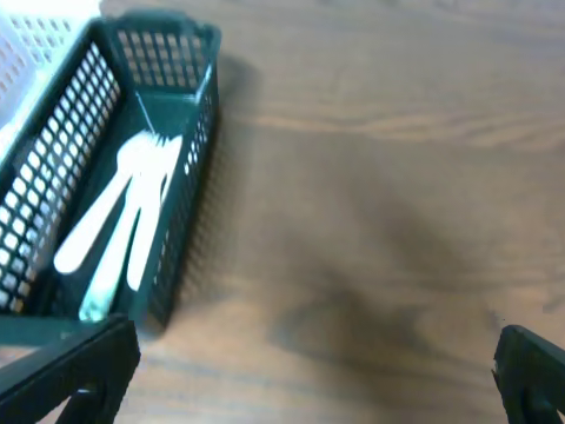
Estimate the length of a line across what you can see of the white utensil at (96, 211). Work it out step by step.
True size: about 15.6 cm
Endpoints: (60, 271), (146, 132)
Apparent size = sqrt((146 - 60)^2 + (271 - 132)^2) = 163 px
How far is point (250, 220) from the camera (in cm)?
34.9
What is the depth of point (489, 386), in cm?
28.5
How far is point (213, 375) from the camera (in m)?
0.280
